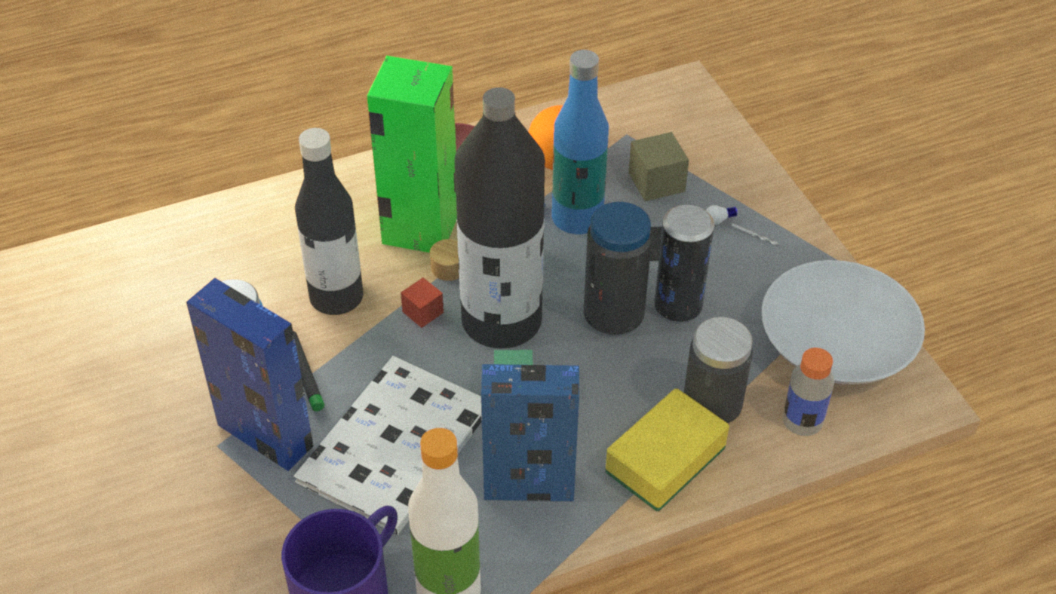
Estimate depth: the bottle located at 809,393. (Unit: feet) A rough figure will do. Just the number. 5
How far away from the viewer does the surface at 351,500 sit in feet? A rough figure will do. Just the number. 5
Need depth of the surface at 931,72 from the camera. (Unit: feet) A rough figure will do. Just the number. 9
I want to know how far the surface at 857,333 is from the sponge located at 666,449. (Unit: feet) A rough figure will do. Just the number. 1
